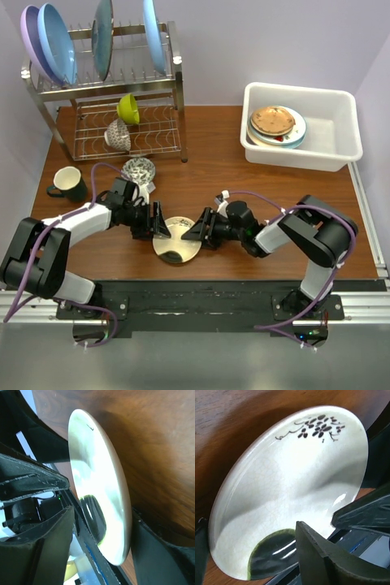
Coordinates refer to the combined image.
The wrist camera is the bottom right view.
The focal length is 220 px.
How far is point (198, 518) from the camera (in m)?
0.143
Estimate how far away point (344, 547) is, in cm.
35.3
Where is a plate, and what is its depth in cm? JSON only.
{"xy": [295, 475], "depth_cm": 17.3}
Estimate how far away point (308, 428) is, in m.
0.151
